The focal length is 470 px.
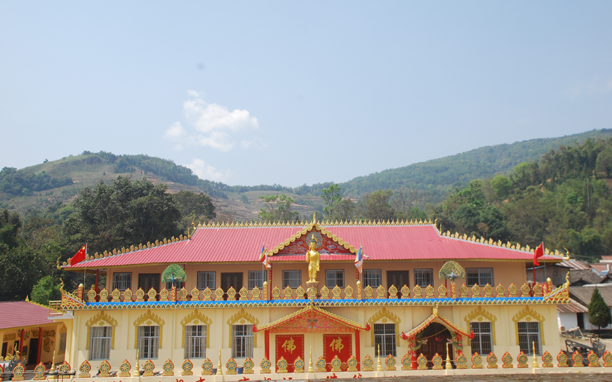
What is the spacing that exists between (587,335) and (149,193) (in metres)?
43.4

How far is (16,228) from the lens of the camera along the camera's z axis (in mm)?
45656

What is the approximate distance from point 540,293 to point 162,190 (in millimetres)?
41261

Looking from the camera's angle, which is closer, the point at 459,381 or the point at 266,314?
the point at 459,381

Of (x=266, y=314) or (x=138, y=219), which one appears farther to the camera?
(x=138, y=219)

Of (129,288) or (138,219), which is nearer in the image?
(129,288)

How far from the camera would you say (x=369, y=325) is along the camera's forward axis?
23.0 m

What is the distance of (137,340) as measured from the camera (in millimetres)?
23344

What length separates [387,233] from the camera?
26766 mm

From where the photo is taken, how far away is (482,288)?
2380cm

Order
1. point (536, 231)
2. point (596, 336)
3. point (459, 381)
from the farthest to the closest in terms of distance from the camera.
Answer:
point (536, 231) > point (596, 336) > point (459, 381)

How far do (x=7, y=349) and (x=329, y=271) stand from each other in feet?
59.6

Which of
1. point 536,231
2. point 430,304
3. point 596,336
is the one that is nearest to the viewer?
point 430,304

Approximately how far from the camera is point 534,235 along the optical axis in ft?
262

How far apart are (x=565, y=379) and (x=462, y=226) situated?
52.7 metres

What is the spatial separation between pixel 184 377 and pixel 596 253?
72794 mm

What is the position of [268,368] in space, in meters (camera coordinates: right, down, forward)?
(-1.64, 7.71, 20.48)

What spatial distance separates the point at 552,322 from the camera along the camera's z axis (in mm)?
23359

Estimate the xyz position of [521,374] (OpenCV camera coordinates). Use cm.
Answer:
(940, 798, 2056)

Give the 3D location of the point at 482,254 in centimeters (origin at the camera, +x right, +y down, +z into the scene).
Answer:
(890, 320, 2373)

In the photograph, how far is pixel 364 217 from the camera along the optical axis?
79812 mm

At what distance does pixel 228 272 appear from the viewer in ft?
82.0

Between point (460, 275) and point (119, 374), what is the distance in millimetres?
16260
